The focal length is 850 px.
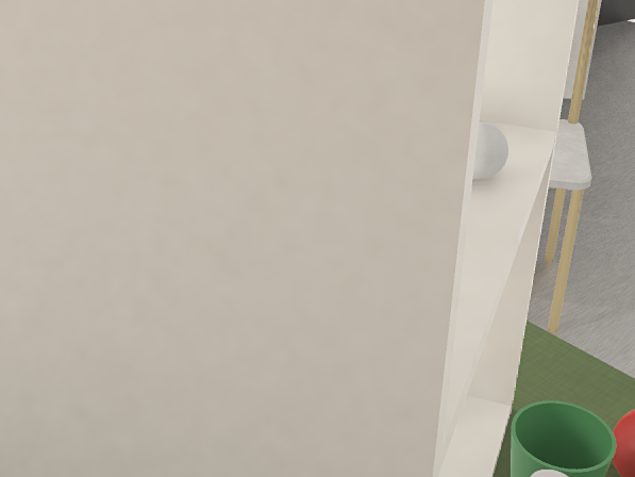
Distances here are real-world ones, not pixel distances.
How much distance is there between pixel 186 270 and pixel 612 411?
61.6 cm

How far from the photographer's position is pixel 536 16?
63.7 cm

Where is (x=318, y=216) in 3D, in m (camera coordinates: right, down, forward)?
(0.000, -0.008, 0.306)

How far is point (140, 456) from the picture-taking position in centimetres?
40.5

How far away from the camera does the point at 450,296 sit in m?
0.302

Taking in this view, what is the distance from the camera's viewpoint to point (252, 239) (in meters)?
0.322

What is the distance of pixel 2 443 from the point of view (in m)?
0.440

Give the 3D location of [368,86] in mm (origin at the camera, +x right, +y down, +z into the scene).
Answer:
(17, -49, 276)

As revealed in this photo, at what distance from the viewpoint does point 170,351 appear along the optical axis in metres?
0.365

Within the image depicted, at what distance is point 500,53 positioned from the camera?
66.0 centimetres

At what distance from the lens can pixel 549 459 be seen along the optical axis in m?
0.699

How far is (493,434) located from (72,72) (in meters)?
0.577

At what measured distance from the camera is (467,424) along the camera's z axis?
78.9 cm

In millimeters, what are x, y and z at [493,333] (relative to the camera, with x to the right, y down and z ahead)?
(162, 88, 781)
